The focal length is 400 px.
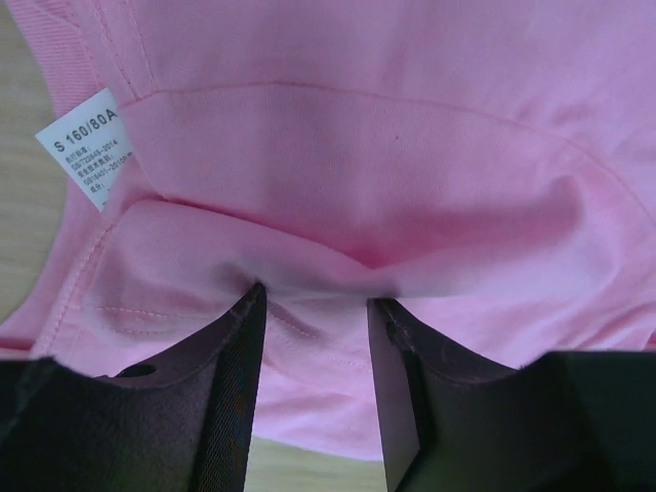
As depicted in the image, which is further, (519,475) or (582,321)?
(582,321)

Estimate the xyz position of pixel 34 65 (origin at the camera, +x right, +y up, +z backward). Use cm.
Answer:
(-8.1, 5.1, -11.0)

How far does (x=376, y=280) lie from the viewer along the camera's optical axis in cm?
14.9

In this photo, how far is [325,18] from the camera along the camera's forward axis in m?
0.112

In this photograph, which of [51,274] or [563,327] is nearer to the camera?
[51,274]

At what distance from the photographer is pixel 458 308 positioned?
16.3 centimetres

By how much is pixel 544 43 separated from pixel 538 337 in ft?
0.385

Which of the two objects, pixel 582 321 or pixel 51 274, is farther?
pixel 582 321

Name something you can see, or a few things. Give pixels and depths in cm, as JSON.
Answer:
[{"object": "size label", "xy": [81, 154], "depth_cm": 12.3}]

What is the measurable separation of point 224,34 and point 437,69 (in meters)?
0.063

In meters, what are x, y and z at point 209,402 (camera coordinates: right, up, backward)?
(-0.021, -0.027, -0.070)

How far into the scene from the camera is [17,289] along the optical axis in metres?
0.146

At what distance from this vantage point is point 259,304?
131 mm

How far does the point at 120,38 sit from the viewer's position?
10.9cm

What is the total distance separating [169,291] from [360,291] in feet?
0.232

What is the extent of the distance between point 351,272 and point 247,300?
0.040 m

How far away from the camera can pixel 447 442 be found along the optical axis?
60 millimetres

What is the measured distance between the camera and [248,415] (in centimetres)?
10.8
